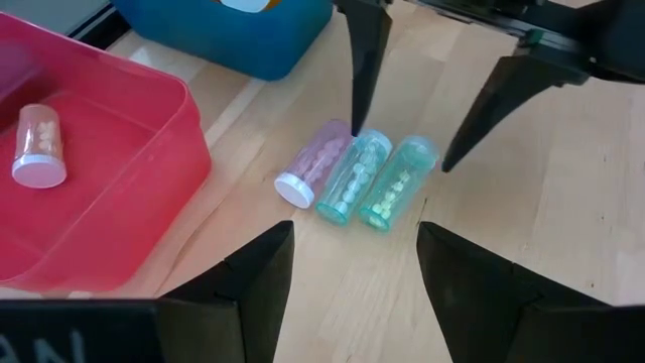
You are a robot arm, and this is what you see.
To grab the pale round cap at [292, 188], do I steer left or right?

I'm going with left.

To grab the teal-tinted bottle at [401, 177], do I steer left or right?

I'm going with right.

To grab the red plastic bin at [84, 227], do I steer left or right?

I'm going with left.

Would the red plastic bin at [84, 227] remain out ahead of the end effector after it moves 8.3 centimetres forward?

no

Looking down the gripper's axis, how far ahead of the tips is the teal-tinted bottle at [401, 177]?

That'd be 0.102 metres.

